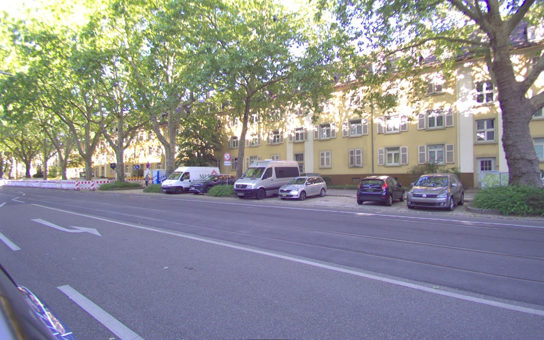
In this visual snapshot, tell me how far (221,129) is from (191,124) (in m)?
4.40

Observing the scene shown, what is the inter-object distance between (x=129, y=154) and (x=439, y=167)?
53391 millimetres

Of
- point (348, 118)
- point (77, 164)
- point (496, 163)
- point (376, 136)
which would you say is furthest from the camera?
point (77, 164)

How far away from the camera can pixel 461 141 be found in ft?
74.2

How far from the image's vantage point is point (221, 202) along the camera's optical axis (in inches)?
655

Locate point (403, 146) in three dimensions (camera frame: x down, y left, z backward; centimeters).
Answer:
(-198, -1218, -2538)

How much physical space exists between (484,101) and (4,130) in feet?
265

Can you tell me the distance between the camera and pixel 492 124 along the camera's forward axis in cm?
2330

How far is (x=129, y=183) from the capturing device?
41.4 m

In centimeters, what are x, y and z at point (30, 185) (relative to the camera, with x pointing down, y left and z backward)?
(259, 3943, -4700)

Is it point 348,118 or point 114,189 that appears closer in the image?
point 348,118

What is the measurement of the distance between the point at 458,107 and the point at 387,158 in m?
6.78

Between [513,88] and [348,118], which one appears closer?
[513,88]

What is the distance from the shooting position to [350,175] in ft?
93.2

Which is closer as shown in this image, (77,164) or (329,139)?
(329,139)

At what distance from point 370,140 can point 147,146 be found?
40.7 m

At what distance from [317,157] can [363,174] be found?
5.30 meters

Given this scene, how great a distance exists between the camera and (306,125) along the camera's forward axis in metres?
31.6

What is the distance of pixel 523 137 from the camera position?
1152 centimetres

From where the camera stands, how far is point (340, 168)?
29121mm

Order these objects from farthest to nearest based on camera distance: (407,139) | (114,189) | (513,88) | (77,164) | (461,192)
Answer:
(77,164)
(114,189)
(407,139)
(461,192)
(513,88)

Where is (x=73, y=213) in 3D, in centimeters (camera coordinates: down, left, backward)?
(180, 809, -1176)

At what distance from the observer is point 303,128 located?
31.7m
